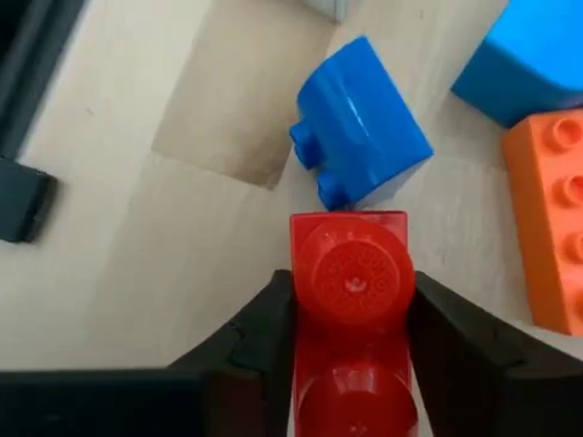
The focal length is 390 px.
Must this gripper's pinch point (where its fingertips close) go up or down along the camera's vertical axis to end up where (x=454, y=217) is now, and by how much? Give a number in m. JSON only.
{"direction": "up", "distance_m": 0.019}

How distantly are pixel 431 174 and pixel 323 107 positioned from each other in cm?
5.6

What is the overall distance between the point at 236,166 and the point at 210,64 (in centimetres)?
3.9

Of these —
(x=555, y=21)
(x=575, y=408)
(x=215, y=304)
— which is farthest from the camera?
(x=215, y=304)

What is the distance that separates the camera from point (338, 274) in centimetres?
8.4

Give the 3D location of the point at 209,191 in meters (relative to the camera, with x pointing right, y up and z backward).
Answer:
(-0.028, 0.009, -0.136)

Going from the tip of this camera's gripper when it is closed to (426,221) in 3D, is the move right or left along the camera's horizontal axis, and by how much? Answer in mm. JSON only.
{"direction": "right", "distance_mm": 29}

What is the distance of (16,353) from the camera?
5.35 inches

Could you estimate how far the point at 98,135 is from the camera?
0.142m

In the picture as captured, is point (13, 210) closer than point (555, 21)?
No

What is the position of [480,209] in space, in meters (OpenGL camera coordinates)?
(0.063, 0.003, -0.127)

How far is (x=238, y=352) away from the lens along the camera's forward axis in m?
0.062

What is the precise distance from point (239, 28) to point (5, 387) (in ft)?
0.445

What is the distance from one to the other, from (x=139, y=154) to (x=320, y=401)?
102 millimetres

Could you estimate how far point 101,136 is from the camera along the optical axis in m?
0.142

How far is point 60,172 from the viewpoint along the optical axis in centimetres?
14.2

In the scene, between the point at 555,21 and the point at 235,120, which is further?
the point at 235,120

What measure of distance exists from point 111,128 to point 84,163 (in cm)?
1.6

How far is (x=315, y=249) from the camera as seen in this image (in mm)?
87

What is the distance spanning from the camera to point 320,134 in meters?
0.097

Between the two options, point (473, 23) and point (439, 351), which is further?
point (473, 23)

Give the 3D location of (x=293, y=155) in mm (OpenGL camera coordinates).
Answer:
(1, 21, -135)

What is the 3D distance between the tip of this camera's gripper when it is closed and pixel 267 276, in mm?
33

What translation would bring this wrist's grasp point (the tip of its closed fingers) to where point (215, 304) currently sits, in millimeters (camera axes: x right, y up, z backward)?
(-41, -9, -23)

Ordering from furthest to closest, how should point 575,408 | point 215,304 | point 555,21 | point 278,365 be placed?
point 215,304, point 555,21, point 278,365, point 575,408

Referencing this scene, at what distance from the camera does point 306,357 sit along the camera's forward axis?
0.092 metres

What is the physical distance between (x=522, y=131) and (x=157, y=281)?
125mm
